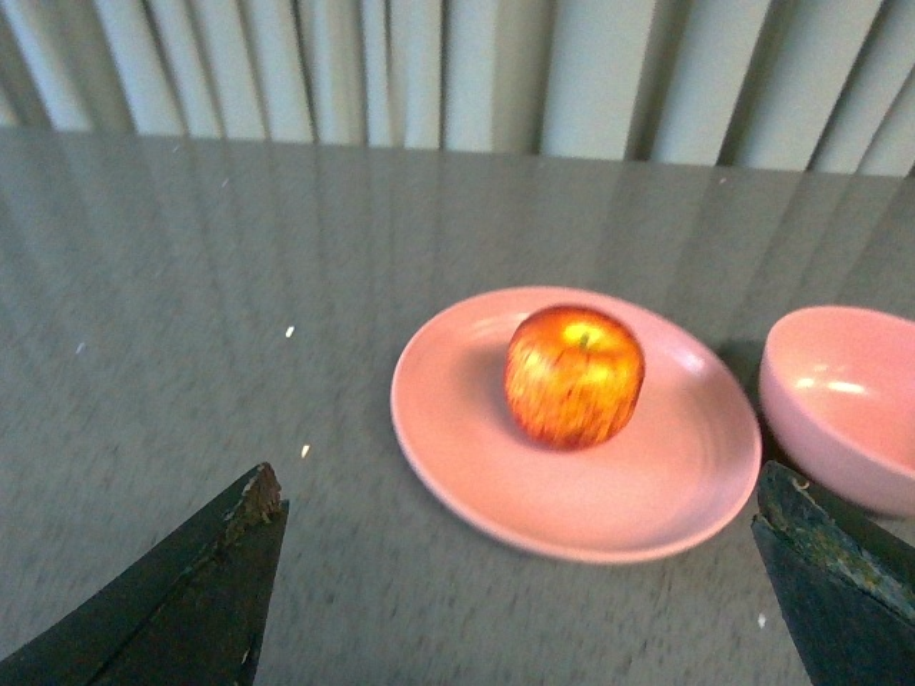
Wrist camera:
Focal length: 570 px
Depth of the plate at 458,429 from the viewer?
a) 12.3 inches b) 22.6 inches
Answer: a)
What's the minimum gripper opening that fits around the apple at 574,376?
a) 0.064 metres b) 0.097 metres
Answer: a)
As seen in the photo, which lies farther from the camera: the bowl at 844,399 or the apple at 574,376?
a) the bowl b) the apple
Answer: a)
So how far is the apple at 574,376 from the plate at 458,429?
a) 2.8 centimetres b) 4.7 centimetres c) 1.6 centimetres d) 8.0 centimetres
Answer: d)
